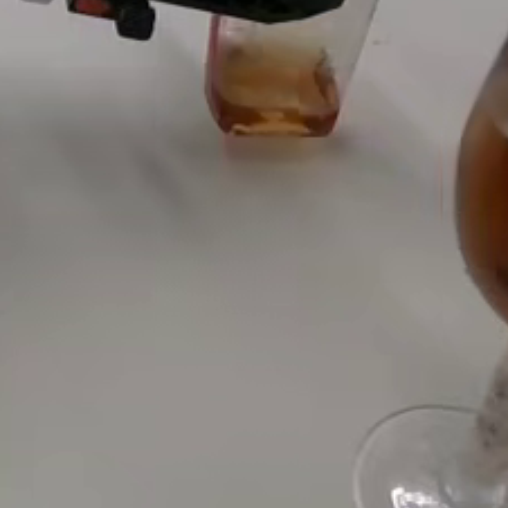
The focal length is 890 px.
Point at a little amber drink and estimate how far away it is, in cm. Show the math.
Pixel: (273, 97)
Edge pixels: (207, 86), (338, 86)
Span in the image = 338 − 207 = 131 px
Real span ≈ 5.7 cm
Depth = focal length × real span / span in the image = 890 × 5.7 / 131 = 38.7 cm
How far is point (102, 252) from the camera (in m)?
0.34
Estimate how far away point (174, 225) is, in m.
0.35
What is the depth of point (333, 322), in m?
0.31
